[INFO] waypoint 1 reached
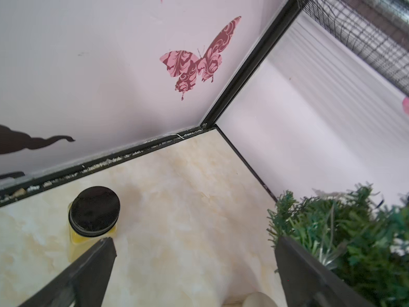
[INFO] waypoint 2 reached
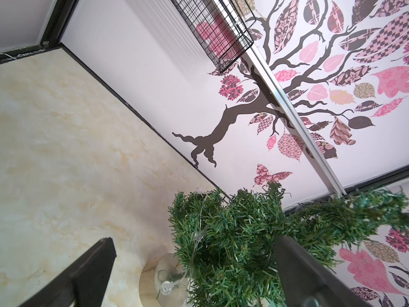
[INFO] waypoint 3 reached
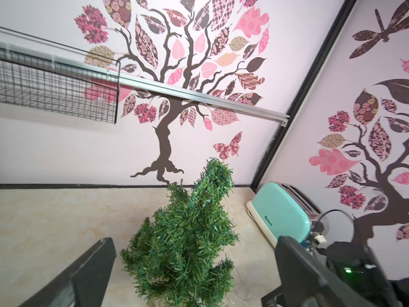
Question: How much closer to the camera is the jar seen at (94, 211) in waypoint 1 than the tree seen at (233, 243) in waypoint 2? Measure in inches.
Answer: 2.5 inches

